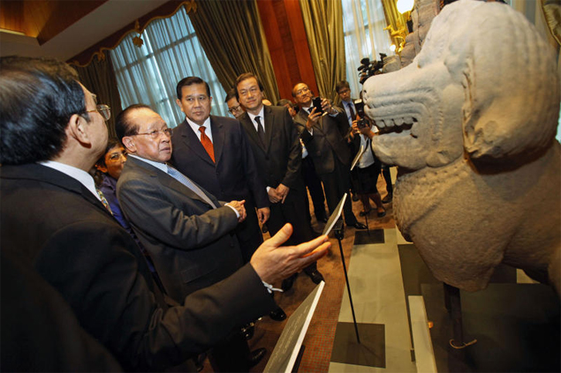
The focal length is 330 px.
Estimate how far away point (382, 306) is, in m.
2.139
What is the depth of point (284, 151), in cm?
258.9
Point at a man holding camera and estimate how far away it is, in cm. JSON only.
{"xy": [326, 146], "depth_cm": 300.9}
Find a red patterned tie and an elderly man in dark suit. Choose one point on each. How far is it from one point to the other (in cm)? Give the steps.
Red patterned tie: at (207, 143), depth ≈ 225.3 cm
Elderly man in dark suit: at (220, 163), depth ≈ 223.7 cm
Gap across the image ≈ 17.1 cm
Depth gap = 225.3 - 223.7 = 1.6 cm
Distance = sqrt(gap across the image^2 + depth gap^2) = sqrt(17.1^2 + 1.6^2) = 17.2 cm
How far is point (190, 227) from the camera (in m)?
1.598
